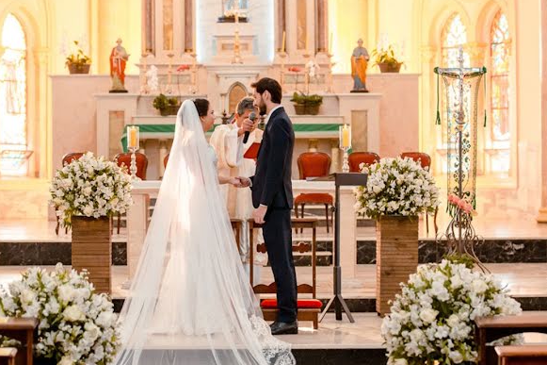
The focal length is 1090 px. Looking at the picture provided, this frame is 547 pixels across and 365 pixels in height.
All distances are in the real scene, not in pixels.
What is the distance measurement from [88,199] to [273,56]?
10.0 metres

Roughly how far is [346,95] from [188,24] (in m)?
3.43

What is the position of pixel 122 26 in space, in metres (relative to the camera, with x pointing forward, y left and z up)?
(19.67, 2.74, 2.83)

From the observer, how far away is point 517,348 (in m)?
4.88

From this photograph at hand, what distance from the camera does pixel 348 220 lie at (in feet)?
33.8

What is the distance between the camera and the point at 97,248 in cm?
917

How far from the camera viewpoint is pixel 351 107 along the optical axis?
16687 millimetres

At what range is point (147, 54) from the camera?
18232mm

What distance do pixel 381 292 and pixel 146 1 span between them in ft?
35.4

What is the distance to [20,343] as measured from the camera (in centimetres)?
515

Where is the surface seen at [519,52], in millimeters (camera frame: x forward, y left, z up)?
(17364, -3877, 2053)

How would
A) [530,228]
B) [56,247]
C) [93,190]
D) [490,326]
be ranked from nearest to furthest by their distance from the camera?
1. [490,326]
2. [93,190]
3. [56,247]
4. [530,228]

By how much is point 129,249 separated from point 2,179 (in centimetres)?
923

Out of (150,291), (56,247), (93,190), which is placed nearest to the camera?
(150,291)

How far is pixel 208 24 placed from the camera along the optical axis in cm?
1899

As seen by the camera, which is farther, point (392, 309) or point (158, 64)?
point (158, 64)

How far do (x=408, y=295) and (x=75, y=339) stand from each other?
1.68 meters

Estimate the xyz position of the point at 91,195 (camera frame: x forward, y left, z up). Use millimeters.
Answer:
(8950, 1503, -109)

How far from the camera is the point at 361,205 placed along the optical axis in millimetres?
8911

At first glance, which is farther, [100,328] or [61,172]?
[61,172]

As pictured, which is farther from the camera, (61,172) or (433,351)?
(61,172)

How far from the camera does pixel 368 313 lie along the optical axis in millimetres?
9157

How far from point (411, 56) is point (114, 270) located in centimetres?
966
